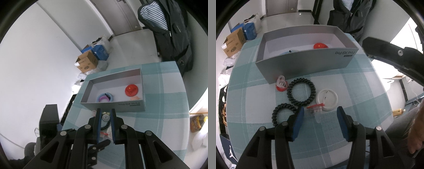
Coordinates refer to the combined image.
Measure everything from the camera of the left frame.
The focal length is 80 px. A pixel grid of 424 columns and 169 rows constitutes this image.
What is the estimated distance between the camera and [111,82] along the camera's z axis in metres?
0.272

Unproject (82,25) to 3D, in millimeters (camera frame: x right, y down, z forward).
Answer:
(-478, -1301, 1178)

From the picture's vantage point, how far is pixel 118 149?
15.8cm

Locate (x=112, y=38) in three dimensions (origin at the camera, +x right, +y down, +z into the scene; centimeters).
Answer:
(19.1, -152.3, 202.0)

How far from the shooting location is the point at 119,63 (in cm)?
111.6

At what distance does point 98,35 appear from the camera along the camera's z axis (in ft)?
5.146

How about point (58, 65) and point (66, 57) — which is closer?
point (58, 65)

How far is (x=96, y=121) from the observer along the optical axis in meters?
0.086

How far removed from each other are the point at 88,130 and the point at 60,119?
1150mm

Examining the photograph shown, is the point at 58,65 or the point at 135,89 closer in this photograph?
the point at 135,89

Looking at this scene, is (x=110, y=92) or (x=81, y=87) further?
(x=81, y=87)

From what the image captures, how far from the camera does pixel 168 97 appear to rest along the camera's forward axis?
0.165 meters

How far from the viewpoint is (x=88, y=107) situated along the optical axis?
0.826ft

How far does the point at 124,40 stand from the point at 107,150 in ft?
6.422

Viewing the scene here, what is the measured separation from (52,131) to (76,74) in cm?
119.4

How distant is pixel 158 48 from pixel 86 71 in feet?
3.396

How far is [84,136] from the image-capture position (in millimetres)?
63
